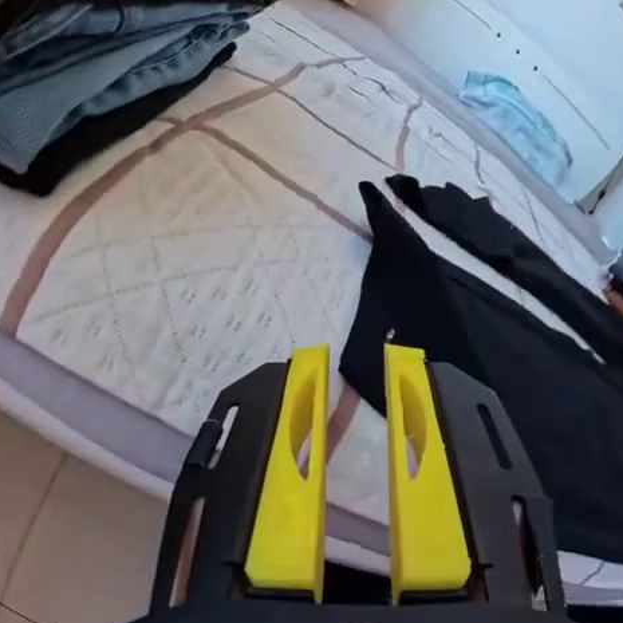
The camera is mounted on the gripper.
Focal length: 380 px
<question>Tell me the distance from the viewpoint to the surface at (202,378). Measure in centimeters. Just the number.</question>
<answer>18.5</answer>
<question>Say the depth of the surface at (198,407). Measure in centimeters. Just the number.</question>
<answer>18.4</answer>
<question>I want to know how far the surface at (94,612) is from the camera. Measure in centimeters. Just the number.</question>
<answer>43.1</answer>
